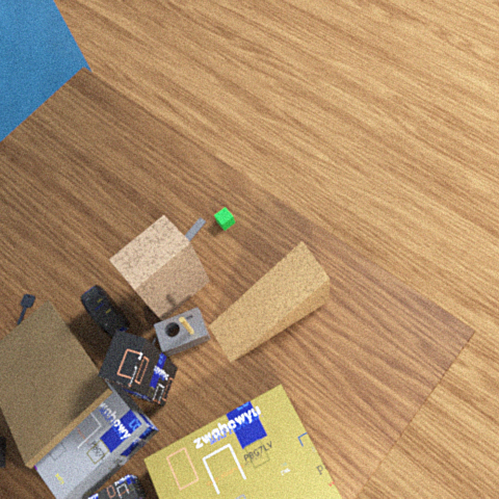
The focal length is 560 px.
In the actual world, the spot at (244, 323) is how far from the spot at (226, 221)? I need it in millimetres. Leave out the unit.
179
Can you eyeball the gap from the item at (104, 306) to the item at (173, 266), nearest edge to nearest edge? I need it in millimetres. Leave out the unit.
38
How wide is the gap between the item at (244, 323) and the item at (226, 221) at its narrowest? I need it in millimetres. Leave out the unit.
130
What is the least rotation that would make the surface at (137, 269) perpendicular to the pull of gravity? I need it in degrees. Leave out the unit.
0
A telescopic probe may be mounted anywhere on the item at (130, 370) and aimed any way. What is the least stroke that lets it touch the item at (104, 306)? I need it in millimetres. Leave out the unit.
53
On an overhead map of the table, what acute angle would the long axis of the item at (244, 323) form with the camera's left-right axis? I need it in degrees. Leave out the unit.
31
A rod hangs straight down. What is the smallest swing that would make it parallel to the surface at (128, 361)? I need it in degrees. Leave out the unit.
90
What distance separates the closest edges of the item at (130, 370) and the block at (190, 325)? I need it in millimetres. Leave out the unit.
11
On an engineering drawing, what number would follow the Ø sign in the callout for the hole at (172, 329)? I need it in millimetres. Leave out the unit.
24
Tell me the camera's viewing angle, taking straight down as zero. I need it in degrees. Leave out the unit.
25
